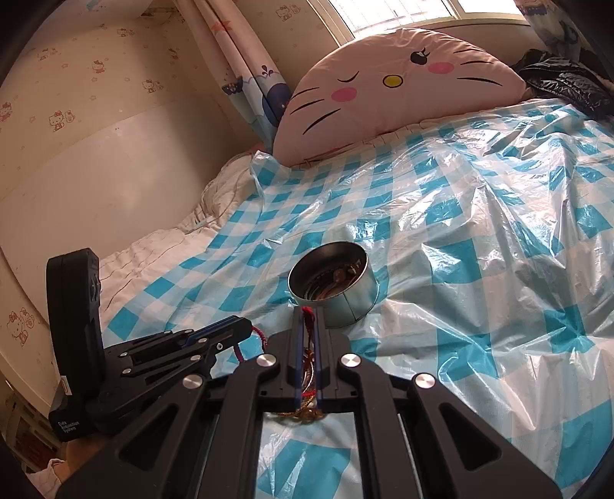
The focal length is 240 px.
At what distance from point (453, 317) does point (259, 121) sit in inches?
40.13

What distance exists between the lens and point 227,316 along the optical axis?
0.36 m

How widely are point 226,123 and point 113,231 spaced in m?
0.91

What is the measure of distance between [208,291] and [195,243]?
0.793 ft

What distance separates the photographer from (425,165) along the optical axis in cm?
45.3

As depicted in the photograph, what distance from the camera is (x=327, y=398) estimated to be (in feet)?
0.21

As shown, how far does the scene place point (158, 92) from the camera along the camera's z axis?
77.5 cm

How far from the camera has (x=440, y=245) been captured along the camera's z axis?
0.24 m

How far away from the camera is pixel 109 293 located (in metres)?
0.36

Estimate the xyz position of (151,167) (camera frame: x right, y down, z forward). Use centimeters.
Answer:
(-64.6, -36.9, 76.4)

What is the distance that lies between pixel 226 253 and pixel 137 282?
8.74 inches

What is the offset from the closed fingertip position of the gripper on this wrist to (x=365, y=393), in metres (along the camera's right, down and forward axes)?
(0.016, 0.004, -0.069)

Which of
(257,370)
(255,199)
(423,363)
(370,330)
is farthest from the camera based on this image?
(255,199)

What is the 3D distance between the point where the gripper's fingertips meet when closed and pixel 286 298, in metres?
0.19

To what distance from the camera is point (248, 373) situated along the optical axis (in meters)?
0.07

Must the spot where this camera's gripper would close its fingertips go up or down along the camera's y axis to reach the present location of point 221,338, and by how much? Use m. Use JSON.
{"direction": "down", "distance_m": 0.024}

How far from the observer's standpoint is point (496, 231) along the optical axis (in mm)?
200

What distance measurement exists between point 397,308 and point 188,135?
1.18 meters

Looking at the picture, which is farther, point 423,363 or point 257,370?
point 423,363

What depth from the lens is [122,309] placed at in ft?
1.10

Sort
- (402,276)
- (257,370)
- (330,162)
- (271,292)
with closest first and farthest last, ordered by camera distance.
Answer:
(257,370) < (402,276) < (271,292) < (330,162)

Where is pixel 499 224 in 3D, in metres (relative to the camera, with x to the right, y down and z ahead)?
(0.215, -0.037, 0.200)

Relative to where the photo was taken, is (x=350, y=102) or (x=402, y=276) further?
(x=350, y=102)

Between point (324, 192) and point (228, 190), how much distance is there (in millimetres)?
388

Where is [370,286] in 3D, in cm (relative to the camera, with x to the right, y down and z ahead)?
(6.6, 3.1, 24.6)

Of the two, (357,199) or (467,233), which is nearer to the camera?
(467,233)

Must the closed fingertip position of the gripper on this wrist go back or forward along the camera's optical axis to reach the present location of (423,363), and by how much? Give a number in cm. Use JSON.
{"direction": "forward", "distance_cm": 3.2}
